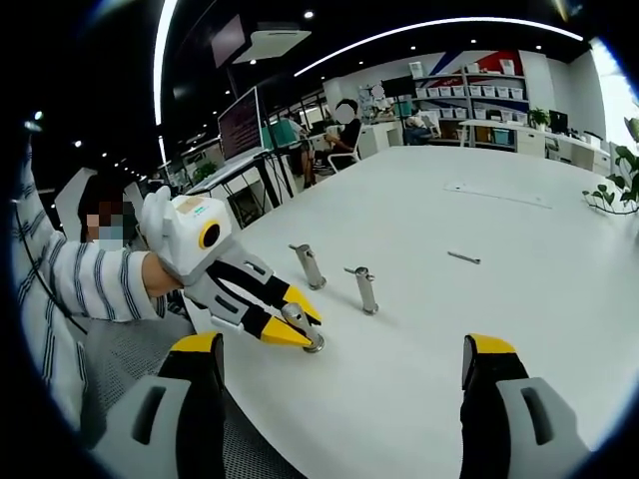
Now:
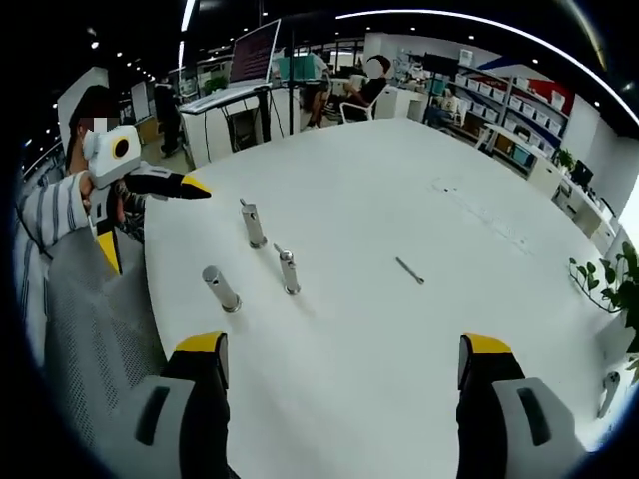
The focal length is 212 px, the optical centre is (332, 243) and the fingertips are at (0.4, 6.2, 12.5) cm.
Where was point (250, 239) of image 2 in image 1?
[309, 282]
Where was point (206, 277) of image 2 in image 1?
[287, 315]
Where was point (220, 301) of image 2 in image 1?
[302, 343]
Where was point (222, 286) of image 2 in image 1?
[305, 322]
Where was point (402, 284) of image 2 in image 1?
[463, 270]
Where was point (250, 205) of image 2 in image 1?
[302, 246]
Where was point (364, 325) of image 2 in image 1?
[449, 314]
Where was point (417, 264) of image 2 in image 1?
[467, 249]
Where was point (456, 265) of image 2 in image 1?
[498, 239]
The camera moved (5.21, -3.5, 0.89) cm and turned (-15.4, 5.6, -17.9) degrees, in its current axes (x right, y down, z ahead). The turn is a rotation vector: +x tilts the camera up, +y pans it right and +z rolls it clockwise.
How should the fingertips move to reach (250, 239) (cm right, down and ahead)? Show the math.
Match in image 1: (309, 282)
Lens distortion: too large to triangulate
Depth ≈ 27.7 cm
Right of the camera ≈ -11.4 cm
Down from the camera ≈ -0.5 cm
Offset = (right, down, depth) - fingertips = (-11.4, -0.5, 27.7) - (0.4, 6.2, 12.5) = (-11.8, -6.7, 15.2) cm
Is that point where the fingertips would close? no
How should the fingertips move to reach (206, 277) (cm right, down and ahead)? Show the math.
Match in image 1: (287, 315)
Lens distortion: too large to triangulate
Depth ≈ 17.1 cm
Right of the camera ≈ -11.9 cm
Down from the camera ≈ 3.2 cm
Offset = (right, down, depth) - fingertips = (-11.9, 3.2, 17.1) - (0.4, 6.2, 12.5) = (-12.3, -3.0, 4.6) cm
Is that point where the fingertips would close? no
